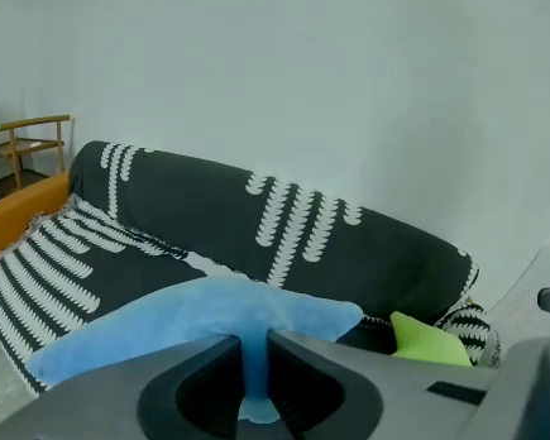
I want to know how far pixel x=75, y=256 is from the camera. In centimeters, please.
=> Around 37.9 cm.
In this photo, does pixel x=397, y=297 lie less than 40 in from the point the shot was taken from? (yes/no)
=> Yes.
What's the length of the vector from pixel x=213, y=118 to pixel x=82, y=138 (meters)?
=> Best guess: 0.666 m.
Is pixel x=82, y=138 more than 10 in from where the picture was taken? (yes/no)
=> Yes.
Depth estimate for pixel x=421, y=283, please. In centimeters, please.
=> About 45.7 cm from the camera.
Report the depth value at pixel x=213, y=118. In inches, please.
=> Pixel x=213, y=118 sits about 18.8 in away.
